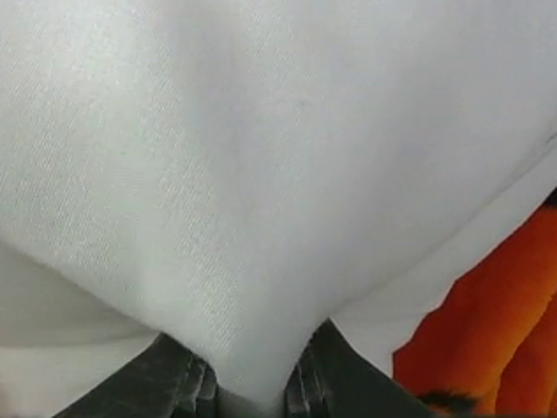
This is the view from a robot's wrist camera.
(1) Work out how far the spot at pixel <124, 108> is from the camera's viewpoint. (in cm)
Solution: The spot at pixel <124, 108> is at a depth of 11.1 cm.
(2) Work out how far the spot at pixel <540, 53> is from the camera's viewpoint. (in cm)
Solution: The spot at pixel <540, 53> is at a depth of 15.2 cm.
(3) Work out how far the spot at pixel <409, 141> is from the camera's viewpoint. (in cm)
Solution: The spot at pixel <409, 141> is at a depth of 13.2 cm.
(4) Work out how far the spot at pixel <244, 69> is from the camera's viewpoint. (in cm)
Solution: The spot at pixel <244, 69> is at a depth of 11.7 cm.
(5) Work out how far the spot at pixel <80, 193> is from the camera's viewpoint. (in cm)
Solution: The spot at pixel <80, 193> is at a depth of 11.1 cm.
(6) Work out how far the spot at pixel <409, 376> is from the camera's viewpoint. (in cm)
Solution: The spot at pixel <409, 376> is at a depth of 21.6 cm.
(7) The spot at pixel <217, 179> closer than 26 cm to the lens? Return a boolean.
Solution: true
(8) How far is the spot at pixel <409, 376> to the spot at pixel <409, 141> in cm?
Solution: As the crow flies, the spot at pixel <409, 376> to the spot at pixel <409, 141> is 10.6 cm.
